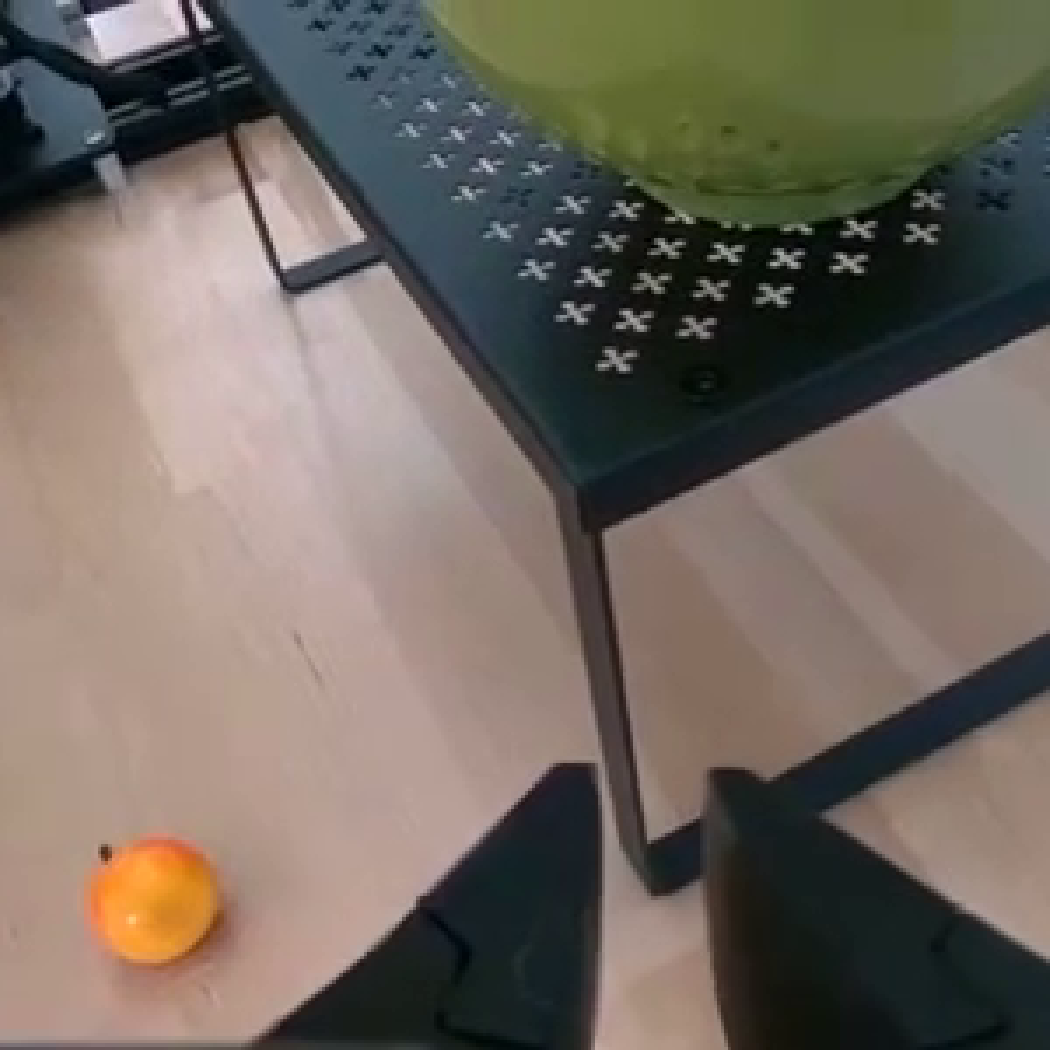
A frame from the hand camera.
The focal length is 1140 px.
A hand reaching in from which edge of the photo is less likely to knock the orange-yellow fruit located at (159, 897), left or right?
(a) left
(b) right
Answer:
b
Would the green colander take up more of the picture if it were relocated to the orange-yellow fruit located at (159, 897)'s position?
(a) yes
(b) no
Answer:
b
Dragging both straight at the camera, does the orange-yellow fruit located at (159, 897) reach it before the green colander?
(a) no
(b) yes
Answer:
a
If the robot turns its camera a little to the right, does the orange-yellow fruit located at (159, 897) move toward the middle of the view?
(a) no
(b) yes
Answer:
a
